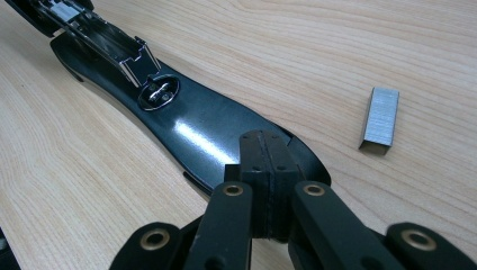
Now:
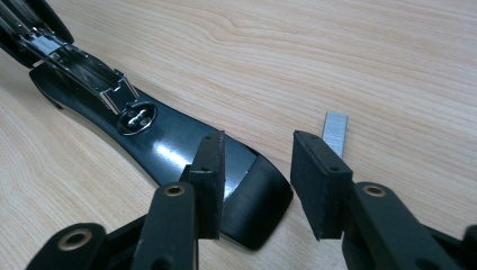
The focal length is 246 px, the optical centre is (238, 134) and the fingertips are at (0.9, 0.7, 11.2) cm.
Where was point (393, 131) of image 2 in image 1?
[454, 111]
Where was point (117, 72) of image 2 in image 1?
[138, 40]
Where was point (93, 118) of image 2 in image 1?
[114, 91]
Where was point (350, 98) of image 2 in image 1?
[400, 73]
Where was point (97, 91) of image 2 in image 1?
[117, 61]
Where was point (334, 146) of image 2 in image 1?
[383, 127]
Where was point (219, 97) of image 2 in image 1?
[248, 70]
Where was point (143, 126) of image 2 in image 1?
[165, 101]
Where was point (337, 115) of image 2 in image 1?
[386, 92]
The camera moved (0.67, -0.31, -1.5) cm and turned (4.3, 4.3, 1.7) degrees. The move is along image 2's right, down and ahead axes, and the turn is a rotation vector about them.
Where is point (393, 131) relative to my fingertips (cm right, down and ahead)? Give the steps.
In image 1: (454, 111)
Lens distortion: small
With the camera's turn undone = (454, 111) rotated by (-4.3, -4.3, -1.7) degrees = (422, 125)
Disparity in x = 422 - 393 = 29 px
Pixels from centre = 422 - 238 = 184 px
Depth = (focal length · move right - pixels from centre · move ahead) / disparity = (246 · 0.67 - 184 · (-1.5)) / 29 = (164.82 - (-276)) / 29 = 440.82 / 29 = 15.2 cm
Right of the camera = (x - centre x) · depth / focal length = (393 - 238) · 15.2 / 246 = 9.6 cm
Down from the camera = (y - centre y) · depth / focal length = (131 - 134) · 15.2 / 246 = -0.2 cm
From the fingertips = (right, down, depth) - fingertips = (9.6, -0.2, 15.2) - (0.9, 0.7, 11.2) = (8.7, -0.9, 4.0) cm
Between the fingers? no
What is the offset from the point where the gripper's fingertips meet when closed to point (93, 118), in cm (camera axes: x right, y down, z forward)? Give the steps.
In image 1: (114, 91)
Lens distortion: small
With the camera's turn undone = (114, 91) rotated by (-4.3, -4.3, -1.7) degrees = (90, 112)
Disparity in y = 112 - 118 = -6 px, too small to triangulate
Depth ≈ 17.0 cm
Right of the camera = (x - centre x) · depth / focal length = (93 - 238) · 17.0 / 246 = -10.0 cm
Down from the camera = (y - centre y) · depth / focal length = (118 - 134) · 17.0 / 246 = -1.1 cm
From the fingertips = (right, down, depth) - fingertips = (-10.0, -1.1, 17.0) - (0.9, 0.7, 11.2) = (-10.9, -1.8, 5.8) cm
Between the fingers? no
